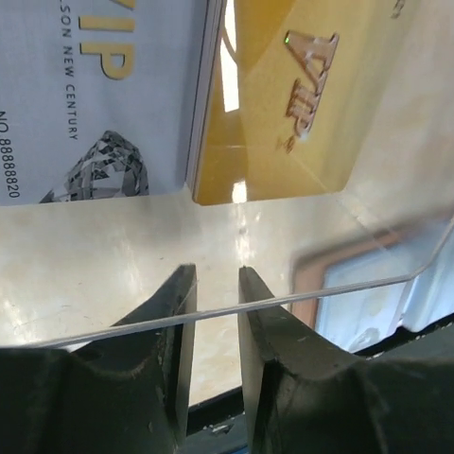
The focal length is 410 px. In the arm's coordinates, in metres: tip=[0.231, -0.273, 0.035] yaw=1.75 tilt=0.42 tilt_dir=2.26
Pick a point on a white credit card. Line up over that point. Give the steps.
White credit card: at (80, 68)
Spot straight below the gripper: (193, 242)
Error right in the picture ~ -0.032 m
Error up in the picture ~ 0.079 m
Picture right, in the arm's axes = (cos(yaw), sin(yaw)) = (cos(1.75), sin(1.75)) = (-0.178, 0.984)
Picture up, in the arm's axes = (-sin(yaw), cos(yaw)) = (-0.984, -0.178)
Move = error right * picture right + error up * picture up = -0.032 * (-0.178, 0.984) + 0.079 * (-0.984, -0.178) = (-0.072, -0.046) m
Target = tip + move = (0.231, -0.273) + (-0.072, -0.046) = (0.159, -0.319) m
Length of the move = sqrt((-0.072)**2 + (-0.046)**2) = 0.085 m
Lined up to begin with (within 0.02 m)? 0.085 >= 0.02, so no
